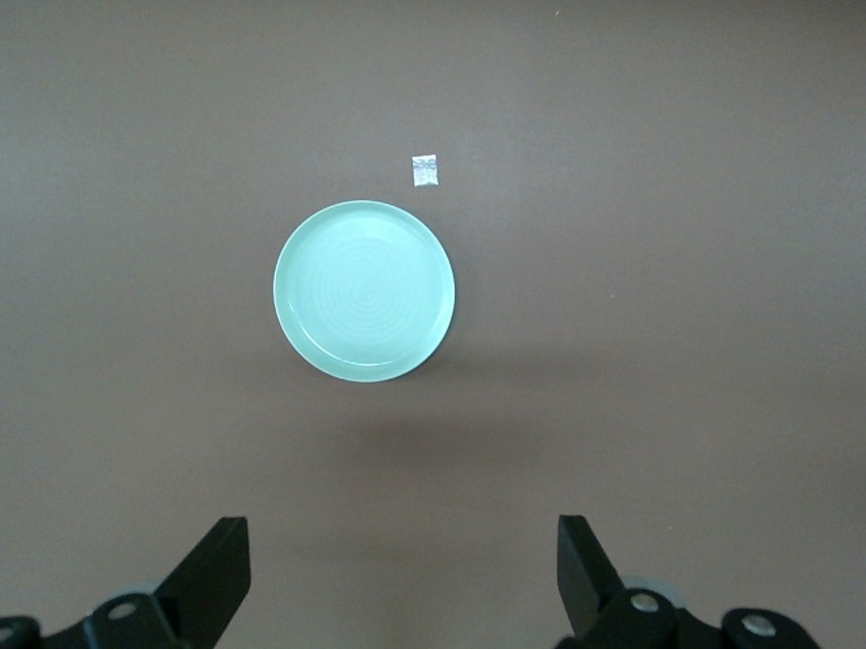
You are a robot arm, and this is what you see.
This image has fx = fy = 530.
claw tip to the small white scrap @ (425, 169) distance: 42 cm
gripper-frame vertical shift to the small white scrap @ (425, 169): up by 19 cm
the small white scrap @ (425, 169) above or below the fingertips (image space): above
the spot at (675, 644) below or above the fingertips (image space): below
